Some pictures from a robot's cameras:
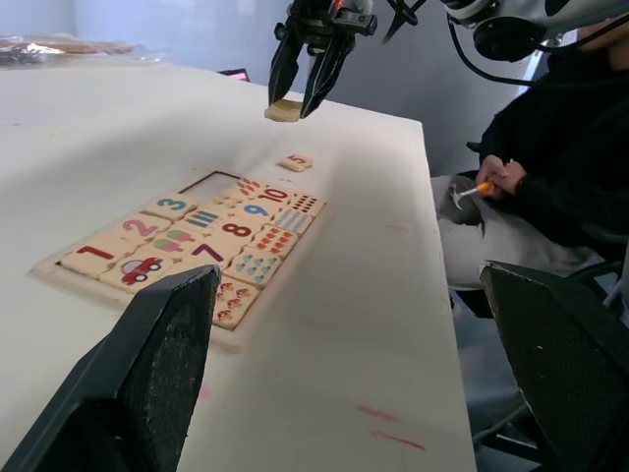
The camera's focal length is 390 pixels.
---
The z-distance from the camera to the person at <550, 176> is 96 centimetres.
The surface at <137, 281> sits 22 centimetres from the camera.
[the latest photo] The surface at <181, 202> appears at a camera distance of 30 centimetres.
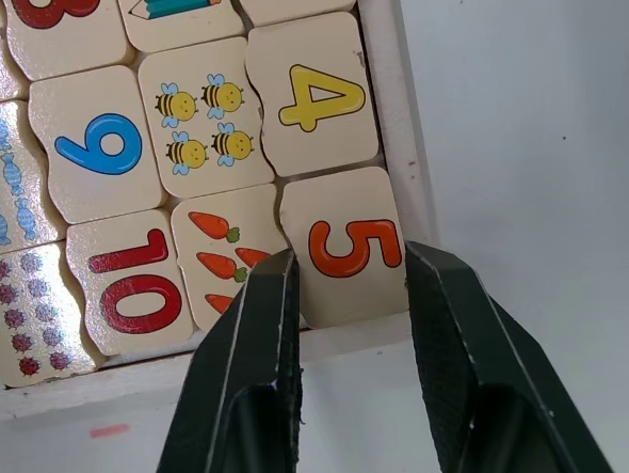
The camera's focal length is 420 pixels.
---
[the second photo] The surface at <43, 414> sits 12 centimetres from the camera.
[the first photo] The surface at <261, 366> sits 19 centimetres from the camera.
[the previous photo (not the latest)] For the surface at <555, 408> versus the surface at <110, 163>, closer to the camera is the surface at <555, 408>.
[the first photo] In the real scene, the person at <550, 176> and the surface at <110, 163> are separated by 100 centimetres, point to point.
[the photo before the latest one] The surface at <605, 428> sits 6 centimetres from the camera.
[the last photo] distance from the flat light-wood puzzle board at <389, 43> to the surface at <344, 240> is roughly 5 centimetres
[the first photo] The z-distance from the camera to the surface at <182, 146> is 42 centimetres.
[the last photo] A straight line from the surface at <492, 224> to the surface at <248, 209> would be 6 centimetres long.
